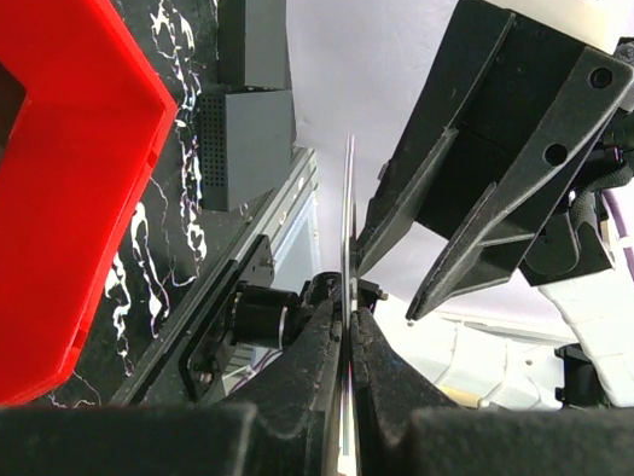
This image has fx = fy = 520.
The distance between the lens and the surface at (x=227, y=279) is 21.2 inches.
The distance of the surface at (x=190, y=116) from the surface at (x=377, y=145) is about 13.1 inches.
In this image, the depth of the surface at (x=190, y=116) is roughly 17.2 inches.
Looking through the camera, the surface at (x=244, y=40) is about 18.2 inches away.
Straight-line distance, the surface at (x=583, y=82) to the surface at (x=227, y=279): 16.1 inches.
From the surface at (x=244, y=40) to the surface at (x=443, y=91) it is 12.0 inches.
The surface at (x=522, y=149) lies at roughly 7.5 inches from the camera.
